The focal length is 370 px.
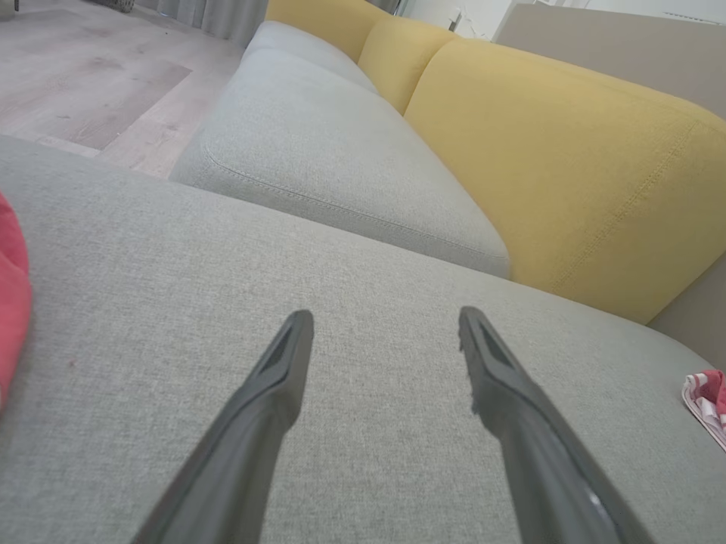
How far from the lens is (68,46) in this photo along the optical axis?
5.068 ft

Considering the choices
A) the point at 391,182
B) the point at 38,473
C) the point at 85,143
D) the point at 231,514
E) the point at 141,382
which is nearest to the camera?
the point at 231,514

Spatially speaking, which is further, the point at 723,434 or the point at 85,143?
the point at 85,143

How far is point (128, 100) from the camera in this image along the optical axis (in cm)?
134.8

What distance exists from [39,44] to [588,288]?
205.0 centimetres

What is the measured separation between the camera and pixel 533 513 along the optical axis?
0.058 meters

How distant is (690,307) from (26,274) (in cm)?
94.6

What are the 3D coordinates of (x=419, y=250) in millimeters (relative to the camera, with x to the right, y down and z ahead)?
(88, -33, 570)

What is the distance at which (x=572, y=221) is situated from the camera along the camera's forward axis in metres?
0.613

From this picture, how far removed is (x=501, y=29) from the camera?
1.583 m

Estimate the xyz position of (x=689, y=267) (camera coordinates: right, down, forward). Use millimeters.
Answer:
(585, -9, 618)

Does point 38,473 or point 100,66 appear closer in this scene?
point 38,473

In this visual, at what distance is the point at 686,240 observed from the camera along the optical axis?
0.573 meters

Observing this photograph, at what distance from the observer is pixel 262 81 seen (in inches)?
32.37

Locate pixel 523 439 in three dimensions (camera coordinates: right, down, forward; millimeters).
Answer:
(30, 31, 65)

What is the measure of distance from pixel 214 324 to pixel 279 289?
5.4cm

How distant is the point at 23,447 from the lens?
0.127 meters

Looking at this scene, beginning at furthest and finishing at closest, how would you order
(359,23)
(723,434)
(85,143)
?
1. (359,23)
2. (85,143)
3. (723,434)

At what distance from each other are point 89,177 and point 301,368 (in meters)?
0.291

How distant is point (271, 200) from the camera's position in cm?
48.9

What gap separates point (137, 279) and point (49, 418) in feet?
0.287

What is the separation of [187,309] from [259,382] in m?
0.145

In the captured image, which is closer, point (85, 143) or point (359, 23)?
point (85, 143)
